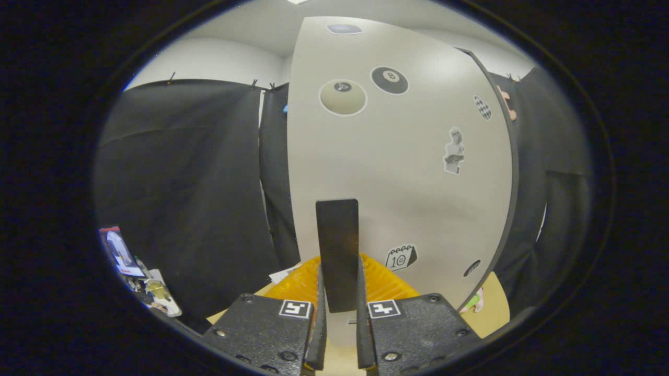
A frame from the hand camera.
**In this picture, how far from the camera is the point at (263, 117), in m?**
It's about 1.110m away.

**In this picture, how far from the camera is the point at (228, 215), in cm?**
The depth is 97.0cm.

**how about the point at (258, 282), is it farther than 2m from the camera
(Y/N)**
N

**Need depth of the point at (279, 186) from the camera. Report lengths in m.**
Close to 1.127m.

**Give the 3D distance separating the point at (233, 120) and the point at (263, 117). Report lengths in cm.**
Close to 25.4cm.

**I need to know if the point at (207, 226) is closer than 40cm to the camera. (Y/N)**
N

